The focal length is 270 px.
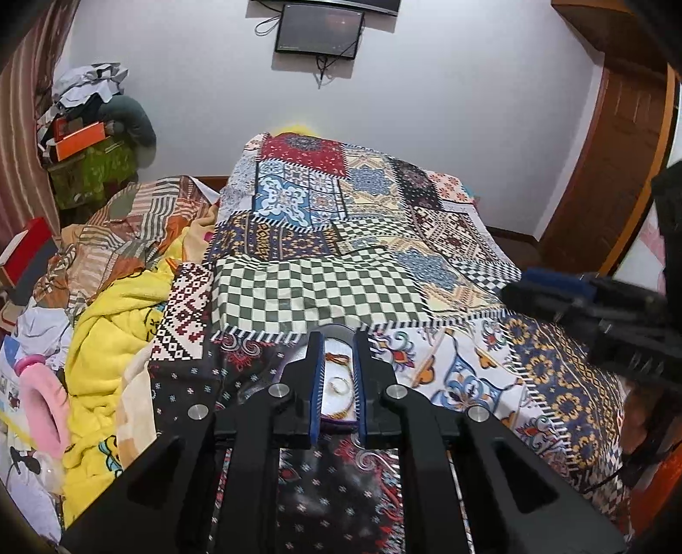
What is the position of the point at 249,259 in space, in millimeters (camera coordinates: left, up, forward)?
(138, 27, 384)

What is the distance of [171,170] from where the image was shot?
4.190ft

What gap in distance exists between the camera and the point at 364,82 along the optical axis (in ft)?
3.635

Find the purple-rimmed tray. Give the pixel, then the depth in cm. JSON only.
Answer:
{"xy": [337, 331], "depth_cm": 25.4}

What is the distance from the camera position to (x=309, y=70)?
1034 mm

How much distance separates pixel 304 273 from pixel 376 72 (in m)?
1.308

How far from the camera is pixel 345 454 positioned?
19.2cm

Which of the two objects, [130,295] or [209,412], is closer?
[209,412]

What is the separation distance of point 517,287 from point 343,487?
0.642 feet

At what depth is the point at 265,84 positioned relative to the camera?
1.054 meters

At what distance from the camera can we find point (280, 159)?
1.955 feet

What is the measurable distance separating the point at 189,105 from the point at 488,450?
5.339ft

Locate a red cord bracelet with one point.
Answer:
(337, 357)

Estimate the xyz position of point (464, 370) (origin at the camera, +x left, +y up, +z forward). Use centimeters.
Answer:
(-14.2, -10.8, 26.8)

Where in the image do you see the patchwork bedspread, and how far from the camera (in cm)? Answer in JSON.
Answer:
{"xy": [324, 293], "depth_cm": 30.9}

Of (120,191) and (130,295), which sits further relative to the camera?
(120,191)

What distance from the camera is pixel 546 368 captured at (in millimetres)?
256

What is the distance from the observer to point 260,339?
0.259 m

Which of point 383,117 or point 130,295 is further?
point 383,117

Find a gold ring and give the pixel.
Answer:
(339,385)

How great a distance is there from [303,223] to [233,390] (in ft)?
1.298
